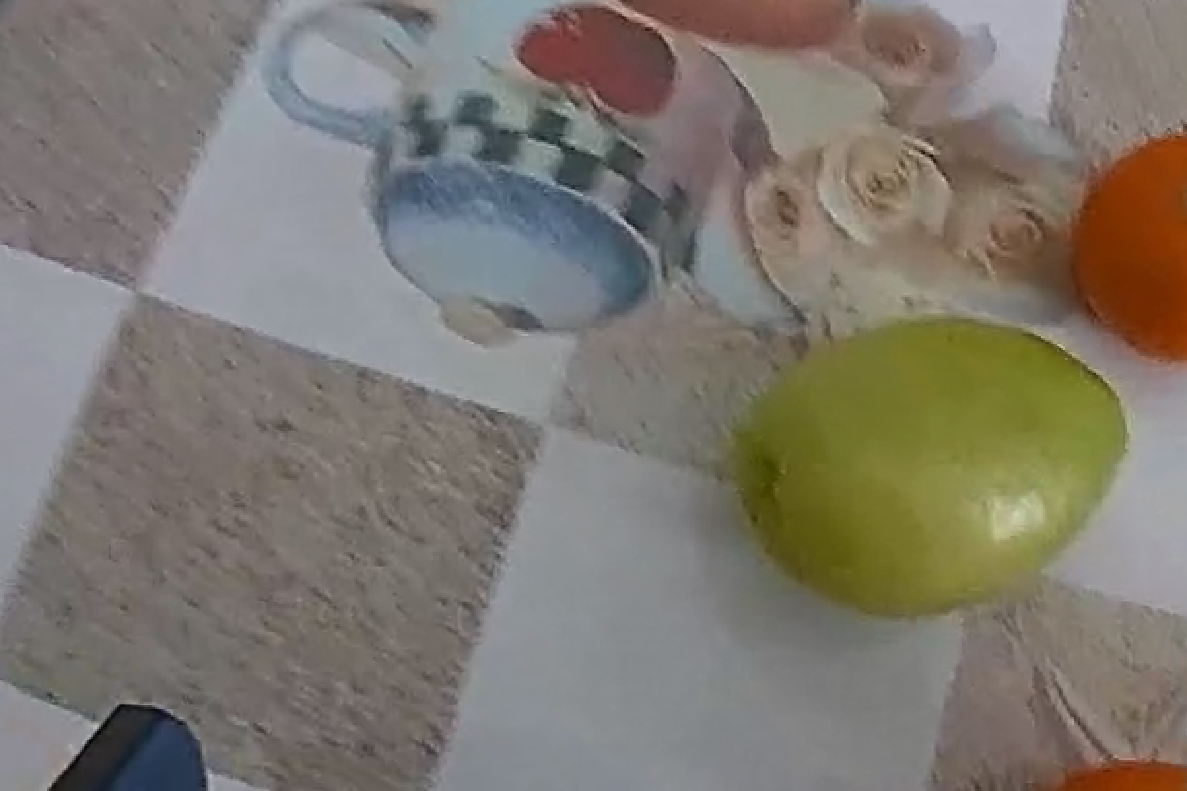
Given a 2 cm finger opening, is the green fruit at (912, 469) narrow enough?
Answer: no
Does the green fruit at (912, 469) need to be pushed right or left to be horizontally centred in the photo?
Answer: left
